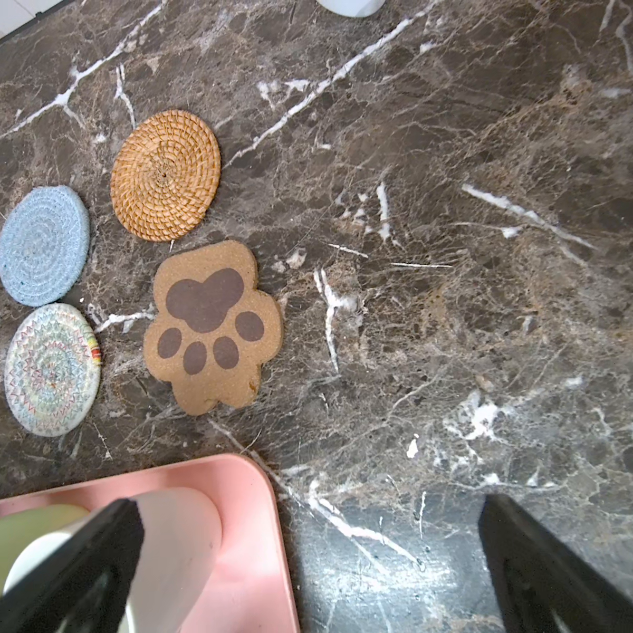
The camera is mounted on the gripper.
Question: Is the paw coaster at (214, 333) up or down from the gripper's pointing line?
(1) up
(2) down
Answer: 2

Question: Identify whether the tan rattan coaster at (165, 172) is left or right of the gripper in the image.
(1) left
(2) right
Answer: 1

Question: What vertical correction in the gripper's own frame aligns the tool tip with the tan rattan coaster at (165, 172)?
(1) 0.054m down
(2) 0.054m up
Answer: 2

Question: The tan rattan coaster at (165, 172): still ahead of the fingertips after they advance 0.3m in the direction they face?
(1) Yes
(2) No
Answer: 2

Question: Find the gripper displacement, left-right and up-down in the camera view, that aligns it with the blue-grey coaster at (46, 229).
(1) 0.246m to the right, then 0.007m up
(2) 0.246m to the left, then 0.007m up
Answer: 2

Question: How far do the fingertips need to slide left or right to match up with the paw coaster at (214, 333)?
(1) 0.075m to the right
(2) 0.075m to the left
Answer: 2

